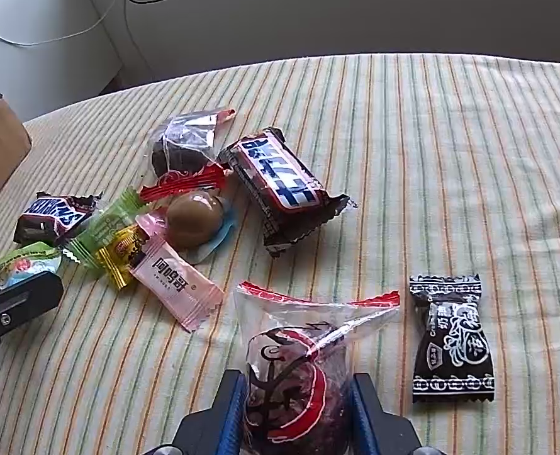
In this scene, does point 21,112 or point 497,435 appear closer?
point 497,435

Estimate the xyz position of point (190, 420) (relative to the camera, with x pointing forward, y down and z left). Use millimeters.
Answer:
(86, 47, 23)

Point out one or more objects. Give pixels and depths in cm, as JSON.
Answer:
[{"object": "dark round snack", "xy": [296, 391], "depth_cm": 9.4}, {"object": "striped tablecloth", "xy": [541, 189], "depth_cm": 16.2}, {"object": "brown ball snack", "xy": [192, 218], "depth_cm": 17.9}, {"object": "black candy", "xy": [449, 341], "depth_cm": 11.8}, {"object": "pink packet", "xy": [177, 283], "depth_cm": 16.3}]

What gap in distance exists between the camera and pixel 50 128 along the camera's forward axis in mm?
335

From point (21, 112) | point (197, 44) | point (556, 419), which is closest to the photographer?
point (556, 419)

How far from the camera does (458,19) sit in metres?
0.54

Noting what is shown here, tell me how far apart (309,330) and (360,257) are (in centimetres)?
5.7

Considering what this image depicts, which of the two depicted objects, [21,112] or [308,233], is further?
[21,112]

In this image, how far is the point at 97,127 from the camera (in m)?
0.30

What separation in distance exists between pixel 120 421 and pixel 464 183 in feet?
0.62

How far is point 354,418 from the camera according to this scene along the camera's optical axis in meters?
0.09

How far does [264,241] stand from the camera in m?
0.16

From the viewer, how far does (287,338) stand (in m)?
0.10

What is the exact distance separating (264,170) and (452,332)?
10.7 cm

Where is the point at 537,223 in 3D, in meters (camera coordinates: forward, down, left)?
(0.150, -0.006, -0.117)

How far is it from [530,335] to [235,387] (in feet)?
0.36

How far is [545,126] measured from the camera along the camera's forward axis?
0.19 metres

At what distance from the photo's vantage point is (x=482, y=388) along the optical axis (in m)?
0.11
